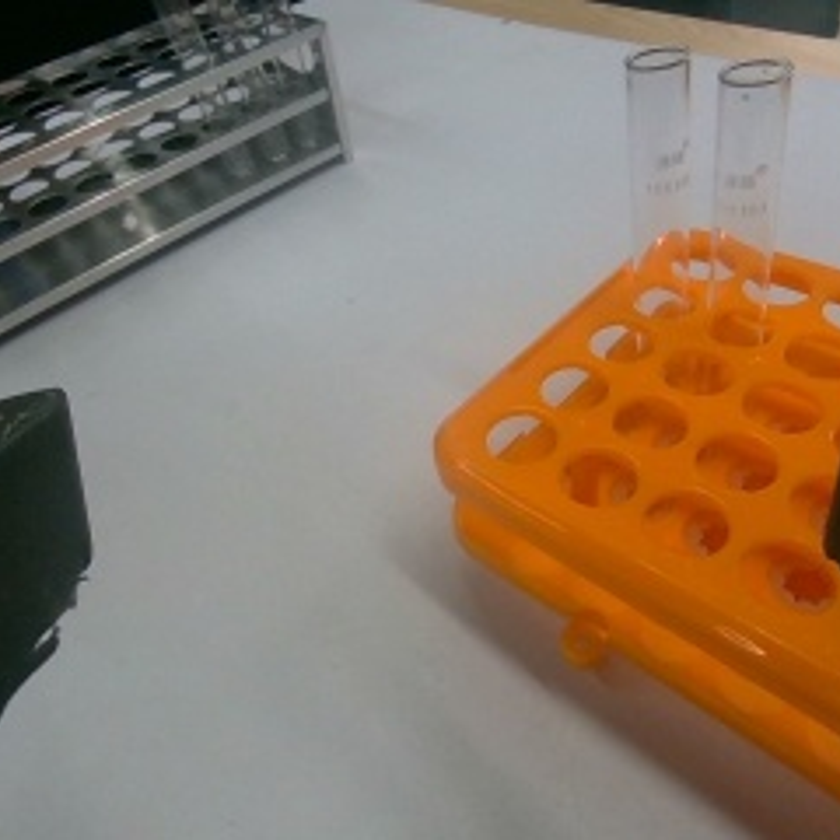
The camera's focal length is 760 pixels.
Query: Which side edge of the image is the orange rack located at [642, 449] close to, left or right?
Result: Right
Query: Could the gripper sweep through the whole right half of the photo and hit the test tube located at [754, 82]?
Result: Yes
